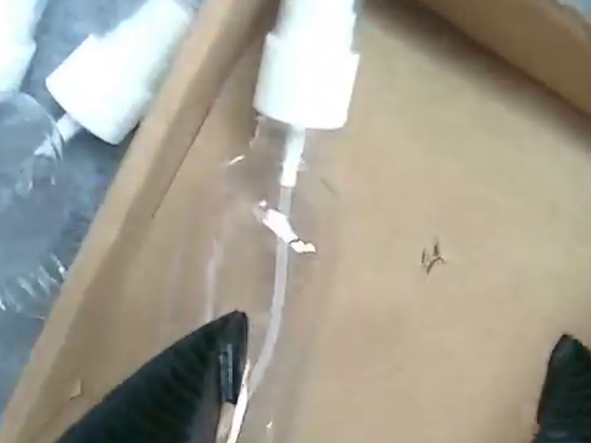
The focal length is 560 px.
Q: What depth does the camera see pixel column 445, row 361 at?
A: I'd estimate 0.178 m.
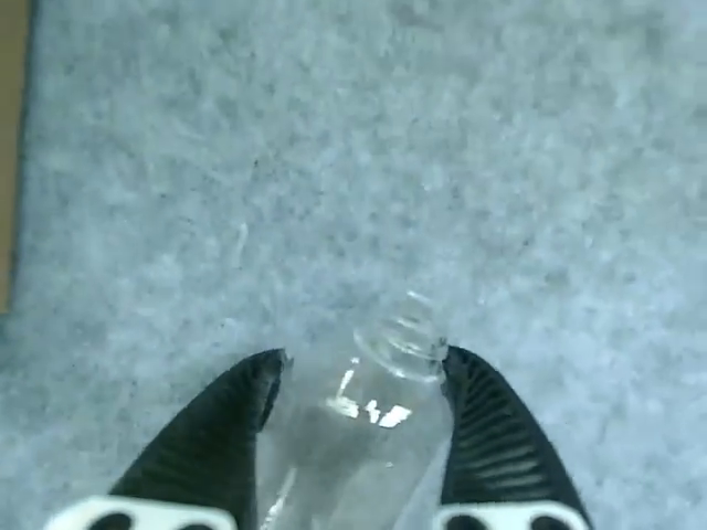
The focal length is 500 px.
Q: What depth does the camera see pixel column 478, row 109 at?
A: I'd estimate 0.117 m.
